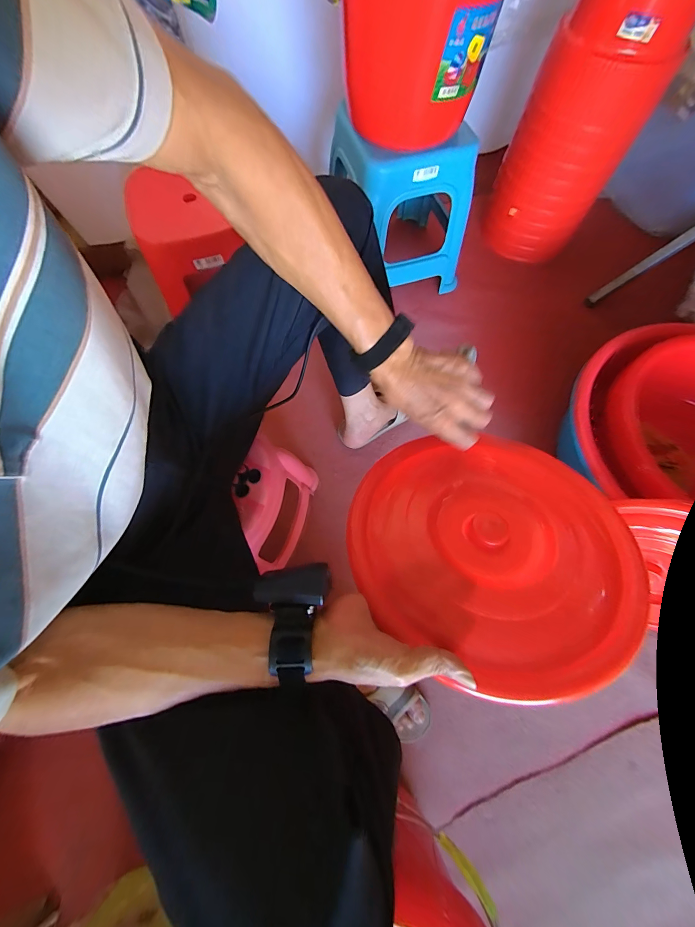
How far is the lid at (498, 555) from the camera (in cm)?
36.7
